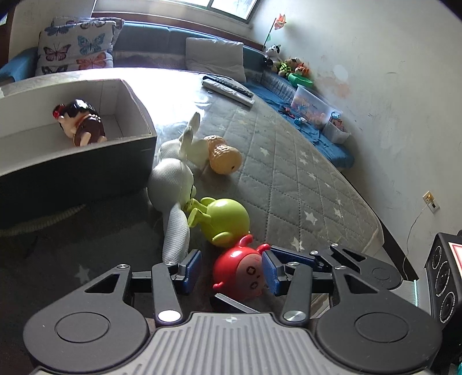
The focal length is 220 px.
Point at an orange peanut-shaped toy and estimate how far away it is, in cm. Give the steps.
Pixel: (225, 159)
Edge pixels: (209, 157), (238, 150)
Apparent span = sqrt((238 - 209)^2 + (157 - 150)^2) = 30 px
True span ≈ 4.0 cm
Distance from the camera = focal length * true span / apparent span = 220 * 4.0 / 30 = 29.3 cm
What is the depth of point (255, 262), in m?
0.157
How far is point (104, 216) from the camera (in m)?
0.191
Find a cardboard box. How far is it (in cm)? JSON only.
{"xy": [109, 164], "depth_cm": 17.6}
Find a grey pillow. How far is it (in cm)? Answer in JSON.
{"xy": [217, 56], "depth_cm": 162.0}
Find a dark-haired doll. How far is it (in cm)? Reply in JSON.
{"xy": [79, 120], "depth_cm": 20.4}
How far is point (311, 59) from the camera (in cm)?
176.0
